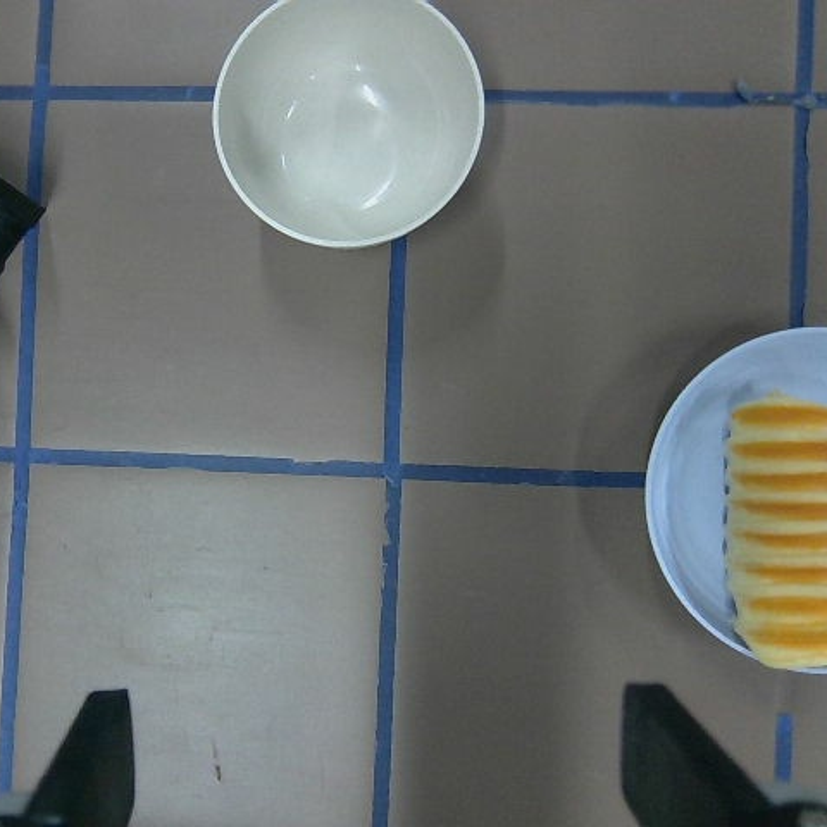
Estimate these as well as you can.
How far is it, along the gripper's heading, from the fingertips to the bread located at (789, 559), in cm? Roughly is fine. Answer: approximately 27 centimeters
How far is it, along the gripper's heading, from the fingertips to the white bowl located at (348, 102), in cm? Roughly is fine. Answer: approximately 37 centimeters
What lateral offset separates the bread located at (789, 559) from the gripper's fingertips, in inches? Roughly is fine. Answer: 10 inches right
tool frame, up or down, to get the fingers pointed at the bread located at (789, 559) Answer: down
